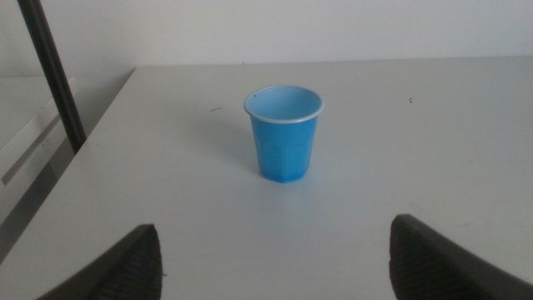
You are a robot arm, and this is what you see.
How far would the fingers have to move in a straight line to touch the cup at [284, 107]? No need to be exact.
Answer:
11 inches
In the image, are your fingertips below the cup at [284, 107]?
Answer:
yes
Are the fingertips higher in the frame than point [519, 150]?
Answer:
no
